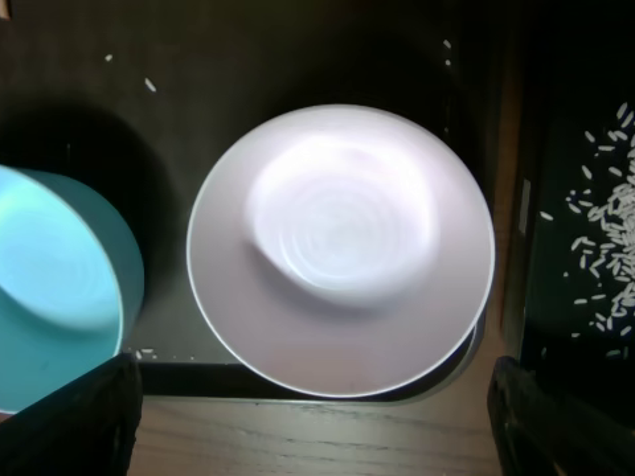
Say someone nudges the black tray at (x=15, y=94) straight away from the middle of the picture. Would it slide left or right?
Left.
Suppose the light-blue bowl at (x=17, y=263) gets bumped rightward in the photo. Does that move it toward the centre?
Yes.
